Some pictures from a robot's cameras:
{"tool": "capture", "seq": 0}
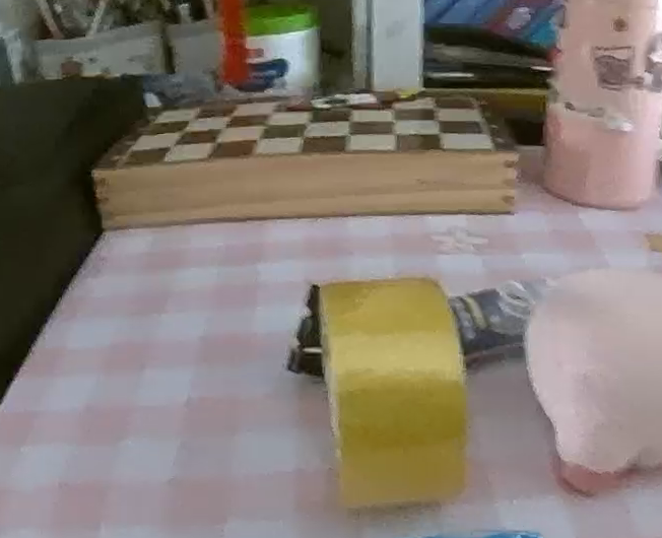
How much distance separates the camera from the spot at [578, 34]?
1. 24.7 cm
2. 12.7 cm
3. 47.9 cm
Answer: 3
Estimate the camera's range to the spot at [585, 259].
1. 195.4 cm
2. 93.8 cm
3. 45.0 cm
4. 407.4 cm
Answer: 3
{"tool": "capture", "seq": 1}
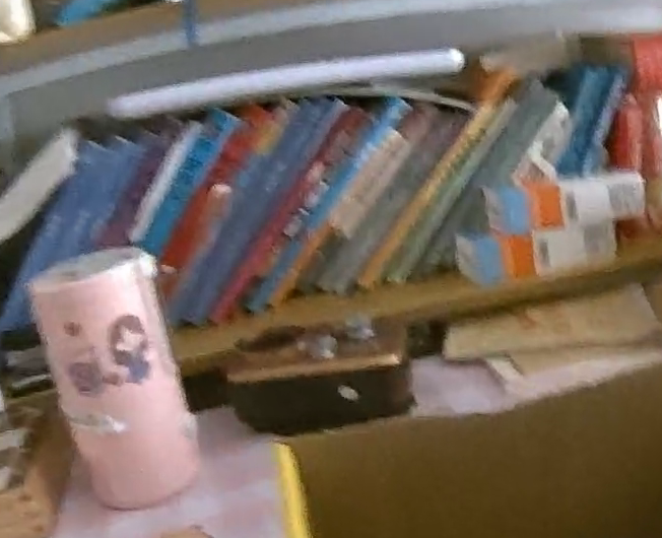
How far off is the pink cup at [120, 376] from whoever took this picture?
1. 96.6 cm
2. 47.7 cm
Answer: 2
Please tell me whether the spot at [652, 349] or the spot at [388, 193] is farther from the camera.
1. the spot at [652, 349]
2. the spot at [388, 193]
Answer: 2
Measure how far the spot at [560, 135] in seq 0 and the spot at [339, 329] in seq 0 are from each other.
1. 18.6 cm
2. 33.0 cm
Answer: 2
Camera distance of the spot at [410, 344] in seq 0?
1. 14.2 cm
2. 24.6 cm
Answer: 2
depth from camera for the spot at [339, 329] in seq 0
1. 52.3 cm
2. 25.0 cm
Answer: 2
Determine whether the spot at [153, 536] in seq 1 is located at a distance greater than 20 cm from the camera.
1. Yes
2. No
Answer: 1
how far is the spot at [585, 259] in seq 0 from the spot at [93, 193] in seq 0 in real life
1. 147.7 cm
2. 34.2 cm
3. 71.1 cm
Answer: 2
